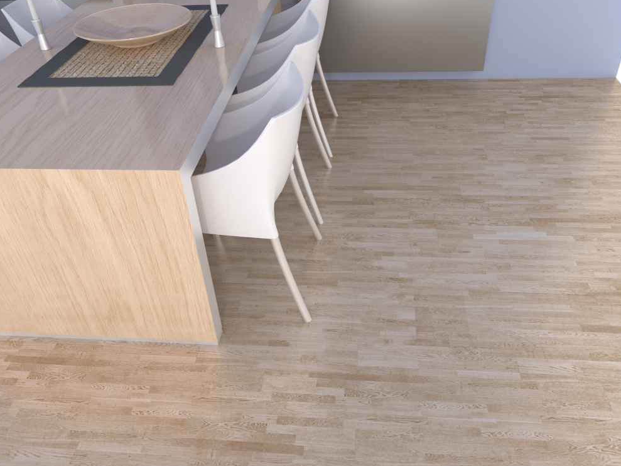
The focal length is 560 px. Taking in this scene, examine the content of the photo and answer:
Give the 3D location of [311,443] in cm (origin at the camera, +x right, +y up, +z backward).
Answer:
(0, -62, -164)

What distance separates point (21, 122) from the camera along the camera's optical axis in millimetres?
1807

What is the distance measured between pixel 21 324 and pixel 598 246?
2.25 m

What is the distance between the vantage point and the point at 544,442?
1.61 meters

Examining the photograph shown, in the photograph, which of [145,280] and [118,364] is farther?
[118,364]

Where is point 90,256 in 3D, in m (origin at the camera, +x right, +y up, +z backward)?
(-0.69, -0.07, -1.75)

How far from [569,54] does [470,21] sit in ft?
2.28

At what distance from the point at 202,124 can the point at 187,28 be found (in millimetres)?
979

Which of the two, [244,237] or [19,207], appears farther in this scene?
[244,237]

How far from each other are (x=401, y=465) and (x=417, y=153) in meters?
1.76

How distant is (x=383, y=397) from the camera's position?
5.77 feet

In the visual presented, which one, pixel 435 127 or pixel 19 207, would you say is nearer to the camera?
pixel 19 207

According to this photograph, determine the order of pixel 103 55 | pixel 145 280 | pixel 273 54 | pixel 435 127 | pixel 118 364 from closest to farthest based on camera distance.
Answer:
1. pixel 145 280
2. pixel 118 364
3. pixel 103 55
4. pixel 273 54
5. pixel 435 127

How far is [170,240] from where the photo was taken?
1.68 metres

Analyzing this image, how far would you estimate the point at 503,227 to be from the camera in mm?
2411

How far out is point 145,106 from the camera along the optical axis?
1.86m

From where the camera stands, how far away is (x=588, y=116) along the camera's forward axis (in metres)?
3.18

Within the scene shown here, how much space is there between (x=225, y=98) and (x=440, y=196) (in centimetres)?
115

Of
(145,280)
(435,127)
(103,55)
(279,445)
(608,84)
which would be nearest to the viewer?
(279,445)

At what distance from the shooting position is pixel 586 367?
1812 mm

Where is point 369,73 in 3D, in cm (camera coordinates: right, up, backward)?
(39, 106, -371)

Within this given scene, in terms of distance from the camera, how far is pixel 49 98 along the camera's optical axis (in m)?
1.95

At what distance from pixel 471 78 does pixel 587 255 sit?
5.91ft
